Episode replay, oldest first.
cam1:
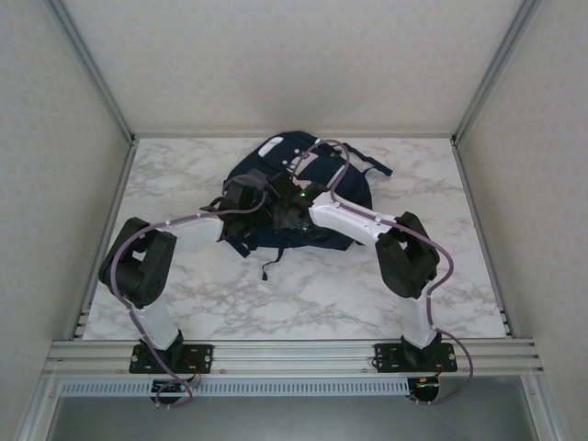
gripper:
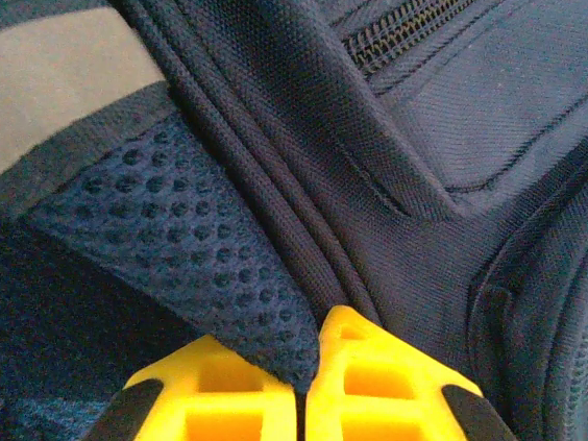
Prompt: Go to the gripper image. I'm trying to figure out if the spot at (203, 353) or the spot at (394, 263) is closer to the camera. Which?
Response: The spot at (203, 353)

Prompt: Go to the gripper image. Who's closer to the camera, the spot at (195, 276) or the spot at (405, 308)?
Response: The spot at (195, 276)

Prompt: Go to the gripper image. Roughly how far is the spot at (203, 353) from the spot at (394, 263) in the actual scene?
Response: 6 centimeters

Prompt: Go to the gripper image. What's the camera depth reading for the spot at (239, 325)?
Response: 6 centimeters

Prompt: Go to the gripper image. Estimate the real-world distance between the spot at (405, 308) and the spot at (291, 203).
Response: 5 centimeters

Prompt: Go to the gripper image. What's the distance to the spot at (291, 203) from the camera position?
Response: 9 centimeters

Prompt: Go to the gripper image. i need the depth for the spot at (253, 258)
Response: 7 centimeters

